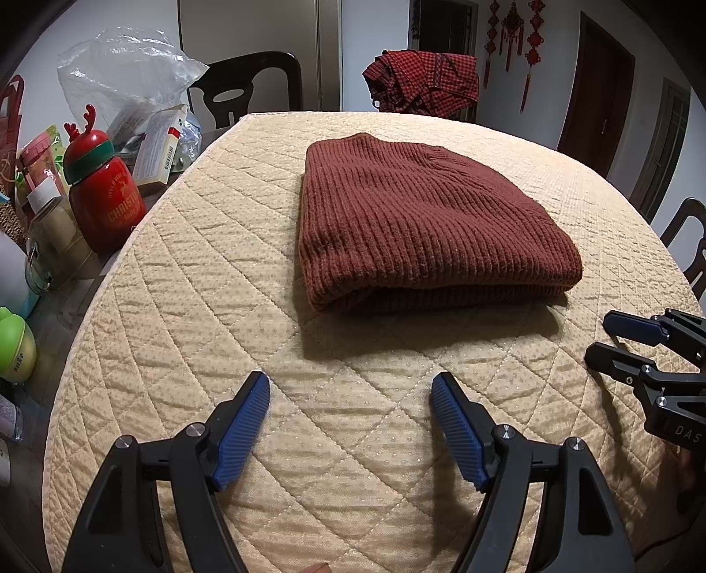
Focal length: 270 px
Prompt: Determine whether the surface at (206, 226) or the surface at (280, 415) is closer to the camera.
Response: The surface at (280, 415).

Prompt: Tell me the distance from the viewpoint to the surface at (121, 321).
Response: About 12.8 cm.

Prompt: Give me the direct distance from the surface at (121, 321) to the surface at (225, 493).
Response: About 12.3 cm.

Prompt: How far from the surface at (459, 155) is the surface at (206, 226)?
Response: About 22.1 cm.

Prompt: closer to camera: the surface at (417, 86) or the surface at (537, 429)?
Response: The surface at (537, 429).

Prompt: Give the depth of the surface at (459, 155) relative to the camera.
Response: About 20.4 cm.

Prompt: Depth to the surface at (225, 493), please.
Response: About 8.0 cm.

